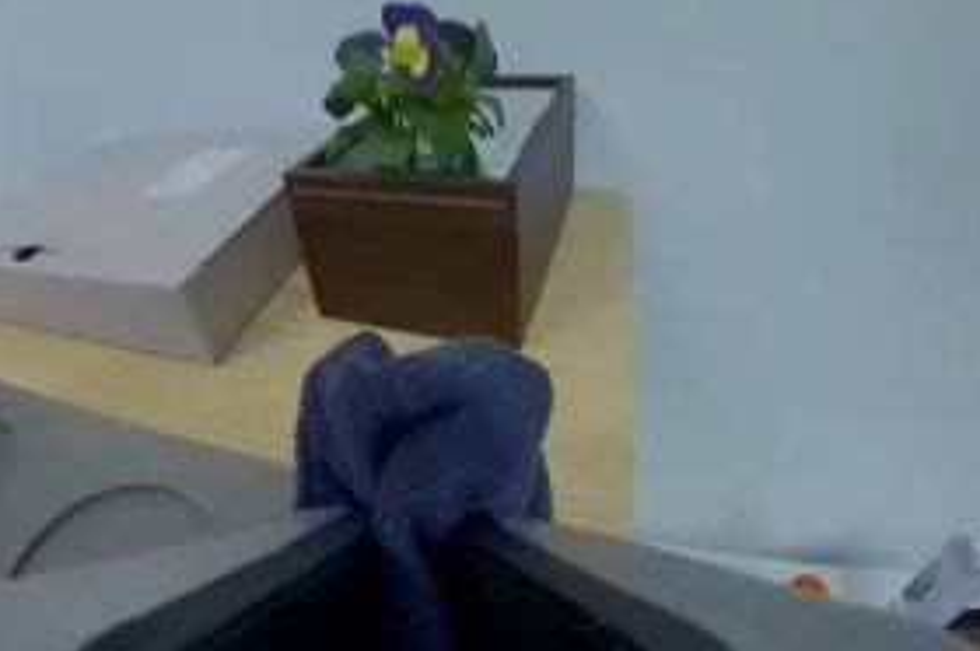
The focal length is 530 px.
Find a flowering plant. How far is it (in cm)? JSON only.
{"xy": [418, 75], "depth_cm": 24.0}
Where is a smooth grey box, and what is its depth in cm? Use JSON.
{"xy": [152, 243], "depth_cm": 30.2}
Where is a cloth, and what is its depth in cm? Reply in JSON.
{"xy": [425, 442], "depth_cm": 10.1}
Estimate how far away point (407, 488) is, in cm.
9.8
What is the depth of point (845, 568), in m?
0.52
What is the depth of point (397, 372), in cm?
10.5
